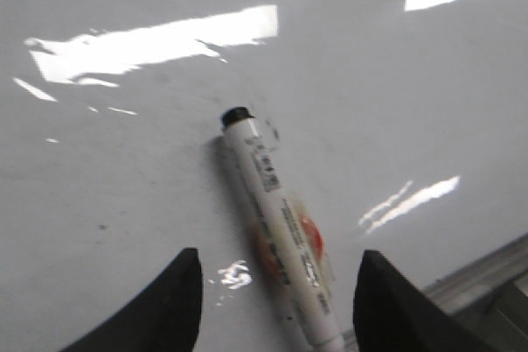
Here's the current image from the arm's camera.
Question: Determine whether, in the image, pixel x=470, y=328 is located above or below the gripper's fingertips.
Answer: below

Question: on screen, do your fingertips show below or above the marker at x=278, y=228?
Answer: below

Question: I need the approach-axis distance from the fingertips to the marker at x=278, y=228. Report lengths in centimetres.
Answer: 6

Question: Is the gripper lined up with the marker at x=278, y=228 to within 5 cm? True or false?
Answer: true

